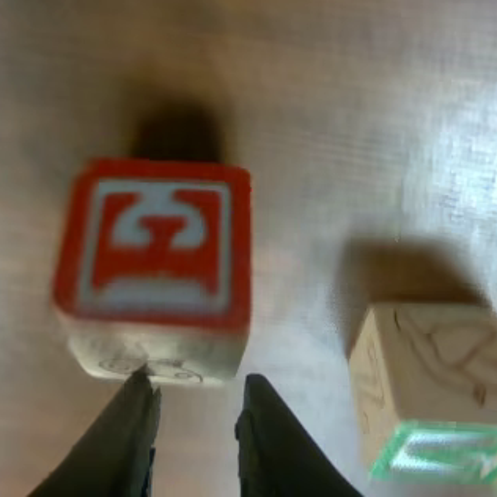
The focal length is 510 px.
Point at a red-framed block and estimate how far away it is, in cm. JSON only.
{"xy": [153, 283], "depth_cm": 7.5}
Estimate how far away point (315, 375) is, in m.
0.14
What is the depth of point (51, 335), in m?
0.14
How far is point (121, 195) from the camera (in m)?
0.08
